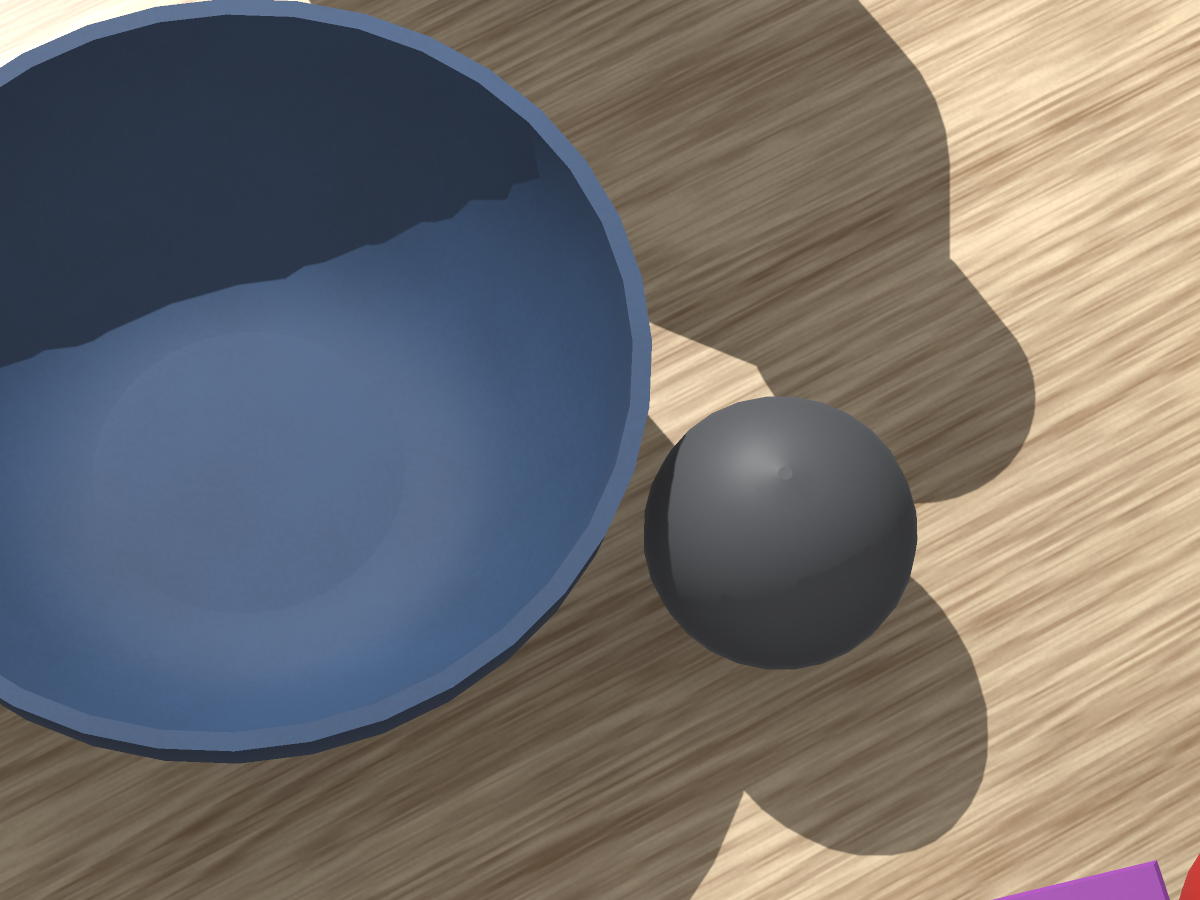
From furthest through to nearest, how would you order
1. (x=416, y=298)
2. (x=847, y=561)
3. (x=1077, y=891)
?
(x=416, y=298) > (x=847, y=561) > (x=1077, y=891)

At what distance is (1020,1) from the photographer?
740 mm

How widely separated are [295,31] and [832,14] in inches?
3.99

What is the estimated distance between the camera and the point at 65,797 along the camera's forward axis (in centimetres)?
67.6

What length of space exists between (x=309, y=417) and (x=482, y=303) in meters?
0.034

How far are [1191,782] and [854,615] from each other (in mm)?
63

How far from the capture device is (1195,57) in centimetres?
73.5

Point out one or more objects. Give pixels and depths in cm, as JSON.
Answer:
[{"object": "ball", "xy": [780, 532], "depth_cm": 65.1}]

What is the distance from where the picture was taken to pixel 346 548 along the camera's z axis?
690 mm

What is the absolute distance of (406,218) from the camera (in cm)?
70.5

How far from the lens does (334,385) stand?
0.703 m

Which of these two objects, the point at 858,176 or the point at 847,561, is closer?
the point at 847,561

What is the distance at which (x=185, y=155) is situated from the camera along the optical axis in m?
0.706

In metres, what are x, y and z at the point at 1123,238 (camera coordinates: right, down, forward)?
(0.088, -0.035, 0.720)

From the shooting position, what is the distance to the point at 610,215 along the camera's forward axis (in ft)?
2.205

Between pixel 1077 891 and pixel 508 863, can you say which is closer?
pixel 1077 891

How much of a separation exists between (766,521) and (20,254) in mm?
136

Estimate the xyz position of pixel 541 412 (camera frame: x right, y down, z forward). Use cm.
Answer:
(-0.9, -0.6, 68.9)
